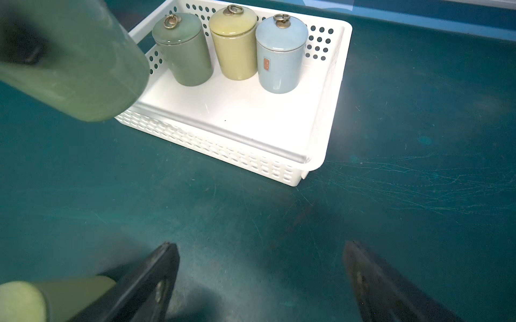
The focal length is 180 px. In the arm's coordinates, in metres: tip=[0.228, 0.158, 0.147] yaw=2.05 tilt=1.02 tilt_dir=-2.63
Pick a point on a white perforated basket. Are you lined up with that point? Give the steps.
White perforated basket: pixel (214, 147)
Going straight down, the gripper lands at: (262, 265)
Offset right in the image ≈ -0.064 m
Offset up in the image ≈ 0.128 m
Image right, in the arm's axes = (cos(yaw), sin(yaw)) = (cos(2.05), sin(2.05)) = (-0.461, 0.887)
Image up, in the arm's axes = (-sin(yaw), cos(yaw)) = (-0.887, -0.461)
Move = offset right × image right + offset up × image up = -0.064 × (-0.461, 0.887) + 0.128 × (-0.887, -0.461) = (-0.084, -0.116) m
New position = tip + move = (0.228, 0.158) + (-0.084, -0.116) = (0.144, 0.042) m
Distance to move = √((-0.084)² + (-0.116)²) = 0.143 m
Lined up (within 0.02 m)? 0.143 ≥ 0.02, so no
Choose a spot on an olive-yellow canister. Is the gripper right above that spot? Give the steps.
Olive-yellow canister: pixel (235, 44)
Going straight down, the gripper lands at: (262, 265)
Offset right in the image ≈ -0.043 m
Offset up in the image ≈ 0.285 m
Image right, in the arm's axes = (cos(yaw), sin(yaw)) = (cos(2.05), sin(2.05)) = (-0.461, 0.887)
Image up, in the arm's axes = (-sin(yaw), cos(yaw)) = (-0.887, -0.461)
Move = offset right × image right + offset up × image up = -0.043 × (-0.461, 0.887) + 0.285 × (-0.887, -0.461) = (-0.233, -0.170) m
New position = tip + move = (0.228, 0.158) + (-0.233, -0.170) = (-0.005, -0.012) m
Distance to move = √((-0.233)² + (-0.170)²) = 0.288 m
Lined up (within 0.02 m)? 0.288 ≥ 0.02, so no
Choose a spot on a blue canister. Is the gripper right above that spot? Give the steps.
Blue canister: pixel (280, 55)
Going straight down, the gripper lands at: (262, 265)
Offset right in the image ≈ 0.029 m
Offset up in the image ≈ 0.249 m
Image right, in the arm's axes = (cos(yaw), sin(yaw)) = (cos(2.05), sin(2.05)) = (-0.461, 0.887)
Image up, in the arm's axes = (-sin(yaw), cos(yaw)) = (-0.887, -0.461)
Move = offset right × image right + offset up × image up = 0.029 × (-0.461, 0.887) + 0.249 × (-0.887, -0.461) = (-0.234, -0.089) m
New position = tip + move = (0.228, 0.158) + (-0.234, -0.089) = (-0.006, 0.069) m
Distance to move = √((-0.234)² + (-0.089)²) = 0.250 m
Lined up (within 0.02 m)? 0.250 ≥ 0.02, so no
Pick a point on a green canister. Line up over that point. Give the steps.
Green canister: pixel (182, 50)
Going straight down, the gripper lands at: (262, 265)
Offset right in the image ≈ -0.126 m
Offset up in the image ≈ 0.274 m
Image right, in the arm's axes = (cos(yaw), sin(yaw)) = (cos(2.05), sin(2.05)) = (-0.461, 0.887)
Image up, in the arm's axes = (-sin(yaw), cos(yaw)) = (-0.887, -0.461)
Move = offset right × image right + offset up × image up = -0.126 × (-0.461, 0.887) + 0.274 × (-0.887, -0.461) = (-0.185, -0.238) m
New position = tip + move = (0.228, 0.158) + (-0.185, -0.238) = (0.043, -0.080) m
Distance to move = √((-0.185)² + (-0.238)²) = 0.301 m
Lined up before moving (within 0.02 m)? 0.301 ≥ 0.02, so no
